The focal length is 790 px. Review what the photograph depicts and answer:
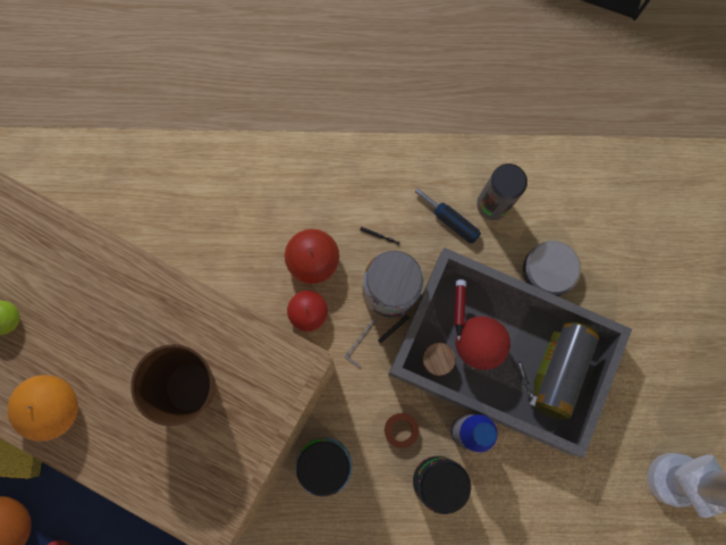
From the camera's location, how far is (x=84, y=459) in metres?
0.943

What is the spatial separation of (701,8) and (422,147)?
1174 mm

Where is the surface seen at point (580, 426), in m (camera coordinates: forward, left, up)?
(1.157, -0.319, -0.225)

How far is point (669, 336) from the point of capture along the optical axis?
1.229 metres

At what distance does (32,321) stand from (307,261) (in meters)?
0.380

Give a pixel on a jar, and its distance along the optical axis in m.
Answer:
[323, 467], 1.083 m

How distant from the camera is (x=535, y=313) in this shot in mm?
1228

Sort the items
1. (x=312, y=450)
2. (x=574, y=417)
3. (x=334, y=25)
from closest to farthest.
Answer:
1. (x=312, y=450)
2. (x=574, y=417)
3. (x=334, y=25)

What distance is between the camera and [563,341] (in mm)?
1135

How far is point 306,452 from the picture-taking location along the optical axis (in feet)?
3.562

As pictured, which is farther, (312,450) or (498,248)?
(498,248)

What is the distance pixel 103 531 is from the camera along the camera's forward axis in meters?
1.037

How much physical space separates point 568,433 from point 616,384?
10.7 cm

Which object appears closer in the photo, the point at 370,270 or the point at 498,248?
the point at 370,270

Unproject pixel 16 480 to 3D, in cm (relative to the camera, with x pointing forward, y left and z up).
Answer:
(104.6, 45.0, -27.1)

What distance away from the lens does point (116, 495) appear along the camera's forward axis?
0.937 m

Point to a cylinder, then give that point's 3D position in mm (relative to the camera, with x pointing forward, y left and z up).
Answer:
(438, 359), at (1177, -112, -129)

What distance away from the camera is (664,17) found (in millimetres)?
2012

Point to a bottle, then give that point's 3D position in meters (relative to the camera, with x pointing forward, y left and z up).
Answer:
(474, 433), at (1.049, -0.148, -0.212)

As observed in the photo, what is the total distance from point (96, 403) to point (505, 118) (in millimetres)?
1318
